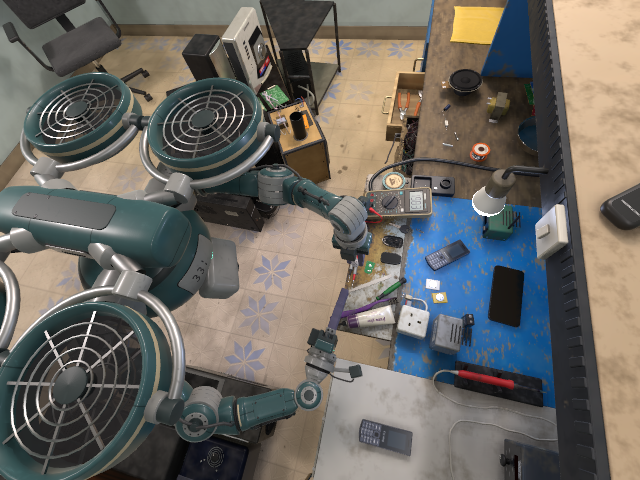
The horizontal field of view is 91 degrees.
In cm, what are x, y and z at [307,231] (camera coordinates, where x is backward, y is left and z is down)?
(-182.5, 7.3, -4.9)

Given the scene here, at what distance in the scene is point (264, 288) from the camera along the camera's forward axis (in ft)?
5.600

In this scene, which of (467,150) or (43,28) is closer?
(467,150)

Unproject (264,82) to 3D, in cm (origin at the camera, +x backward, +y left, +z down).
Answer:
(-191.7, 33.9, -96.3)

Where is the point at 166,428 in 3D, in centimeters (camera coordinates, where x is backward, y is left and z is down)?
(-125.3, 61.4, 75.4)

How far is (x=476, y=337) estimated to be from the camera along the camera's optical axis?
772mm

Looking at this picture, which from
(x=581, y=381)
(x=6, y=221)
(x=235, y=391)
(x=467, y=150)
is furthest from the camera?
(x=235, y=391)

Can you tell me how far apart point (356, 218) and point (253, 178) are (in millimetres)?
278

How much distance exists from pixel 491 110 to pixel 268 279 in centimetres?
127.2

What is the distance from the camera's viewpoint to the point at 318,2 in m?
1.966

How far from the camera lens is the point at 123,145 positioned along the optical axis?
2.222 ft

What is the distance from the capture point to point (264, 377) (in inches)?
59.47

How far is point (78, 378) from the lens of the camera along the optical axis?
0.439m

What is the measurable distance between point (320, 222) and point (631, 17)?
4.677 ft

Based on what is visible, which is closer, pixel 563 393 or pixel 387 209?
pixel 563 393

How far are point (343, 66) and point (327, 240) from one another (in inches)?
58.19

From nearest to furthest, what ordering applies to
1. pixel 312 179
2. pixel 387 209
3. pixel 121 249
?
pixel 121 249
pixel 387 209
pixel 312 179

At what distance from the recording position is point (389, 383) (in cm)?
75.3

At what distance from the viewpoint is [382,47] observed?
8.016 feet

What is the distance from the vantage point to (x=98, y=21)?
225.9cm

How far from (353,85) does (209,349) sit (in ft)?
6.574

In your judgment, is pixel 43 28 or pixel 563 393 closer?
pixel 563 393

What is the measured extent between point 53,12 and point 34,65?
47.0 centimetres
